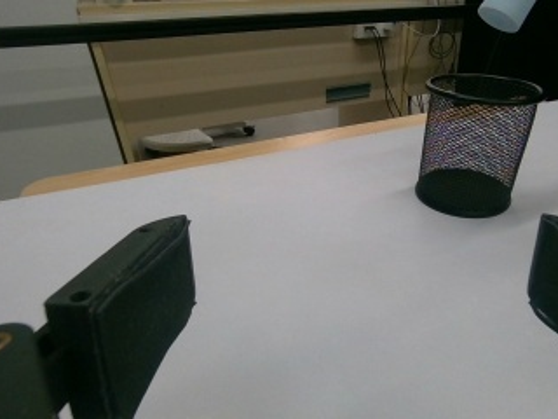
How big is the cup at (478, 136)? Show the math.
Physical size ≈ 12.5 cm
Edges: (470, 218), (485, 75)
Size in pixels = √((485 - 470)² + (218 - 75)²) = 144 px
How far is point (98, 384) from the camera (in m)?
0.06
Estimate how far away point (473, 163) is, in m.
0.29
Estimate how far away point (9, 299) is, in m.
0.24
